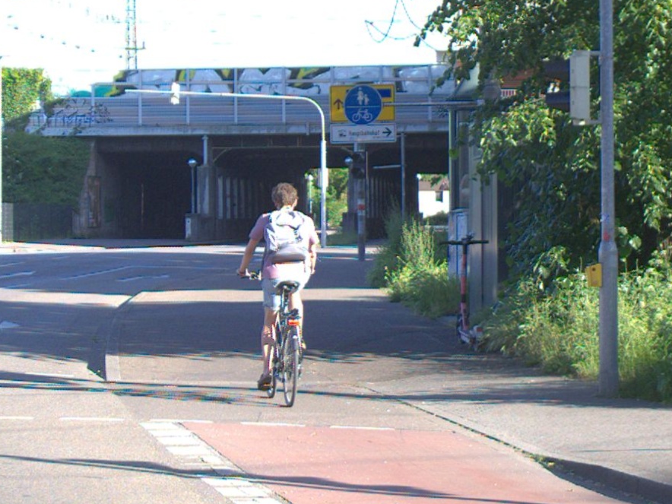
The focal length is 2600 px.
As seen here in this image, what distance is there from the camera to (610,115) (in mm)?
26239

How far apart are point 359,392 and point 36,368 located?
431cm

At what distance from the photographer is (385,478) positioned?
52.3 ft

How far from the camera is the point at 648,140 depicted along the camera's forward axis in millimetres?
25248

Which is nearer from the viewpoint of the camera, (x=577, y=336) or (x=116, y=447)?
(x=116, y=447)

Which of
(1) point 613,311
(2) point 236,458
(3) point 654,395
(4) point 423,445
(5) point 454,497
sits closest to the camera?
(5) point 454,497

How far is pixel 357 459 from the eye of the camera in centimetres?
1703

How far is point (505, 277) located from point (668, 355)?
32.1ft

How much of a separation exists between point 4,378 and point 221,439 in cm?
686

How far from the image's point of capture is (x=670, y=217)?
25.3 m

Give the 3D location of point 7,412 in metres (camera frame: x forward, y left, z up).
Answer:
(20.34, 2.58, -1.25)

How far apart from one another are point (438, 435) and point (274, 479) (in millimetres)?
3591

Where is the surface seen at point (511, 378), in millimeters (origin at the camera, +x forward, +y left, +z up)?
(24718, -1656, -1183)

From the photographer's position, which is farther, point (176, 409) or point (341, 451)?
point (176, 409)

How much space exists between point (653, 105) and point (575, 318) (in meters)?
2.40

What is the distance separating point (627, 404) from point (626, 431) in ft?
7.75

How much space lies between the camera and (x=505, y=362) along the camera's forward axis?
27.9 m

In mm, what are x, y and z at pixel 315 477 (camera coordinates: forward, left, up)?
(15952, 127, -1368)

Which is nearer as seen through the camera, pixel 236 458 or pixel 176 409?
pixel 236 458

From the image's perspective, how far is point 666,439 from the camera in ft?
60.8

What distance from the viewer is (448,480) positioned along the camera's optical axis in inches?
628

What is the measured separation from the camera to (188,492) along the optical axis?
14.7 meters

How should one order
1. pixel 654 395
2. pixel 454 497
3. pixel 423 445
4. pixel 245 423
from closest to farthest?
1. pixel 454 497
2. pixel 423 445
3. pixel 245 423
4. pixel 654 395
